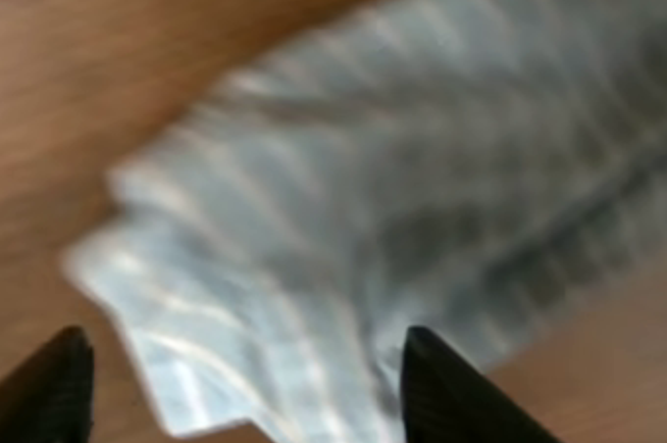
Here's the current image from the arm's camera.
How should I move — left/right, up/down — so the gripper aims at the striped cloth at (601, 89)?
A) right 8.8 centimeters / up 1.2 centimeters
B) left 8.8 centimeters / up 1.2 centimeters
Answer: A
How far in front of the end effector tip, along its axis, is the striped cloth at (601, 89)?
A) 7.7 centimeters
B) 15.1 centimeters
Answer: A
